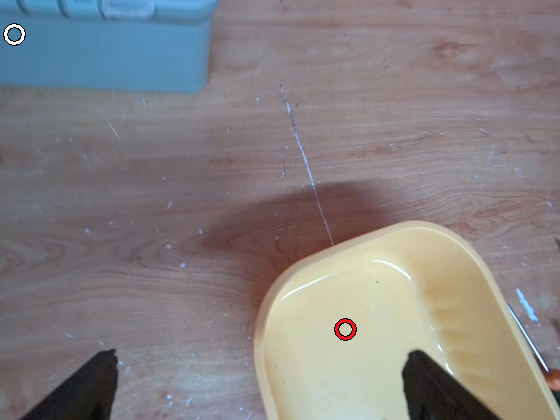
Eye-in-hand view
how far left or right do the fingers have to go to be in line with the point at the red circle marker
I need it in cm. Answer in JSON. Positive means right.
{"right_cm": 7.2}

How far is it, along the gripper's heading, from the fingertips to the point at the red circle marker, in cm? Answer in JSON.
{"result_cm": 10.1}

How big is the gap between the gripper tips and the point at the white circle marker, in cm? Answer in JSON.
{"result_cm": 23.6}

